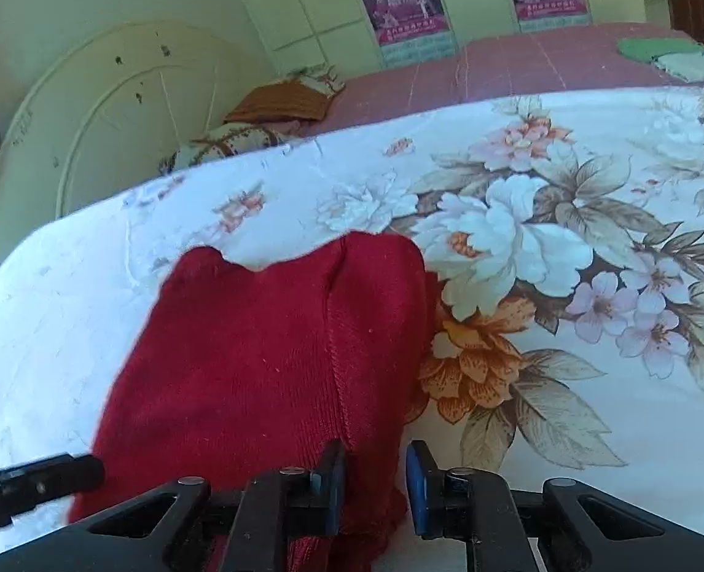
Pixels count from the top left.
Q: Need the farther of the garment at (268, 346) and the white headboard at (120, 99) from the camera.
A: the white headboard
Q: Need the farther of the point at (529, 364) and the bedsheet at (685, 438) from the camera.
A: the point at (529, 364)
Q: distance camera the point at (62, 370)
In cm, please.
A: about 35.5 cm
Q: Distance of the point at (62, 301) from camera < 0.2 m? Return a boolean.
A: false
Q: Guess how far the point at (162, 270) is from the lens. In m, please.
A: about 0.406 m
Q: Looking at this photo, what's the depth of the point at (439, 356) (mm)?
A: about 216 mm
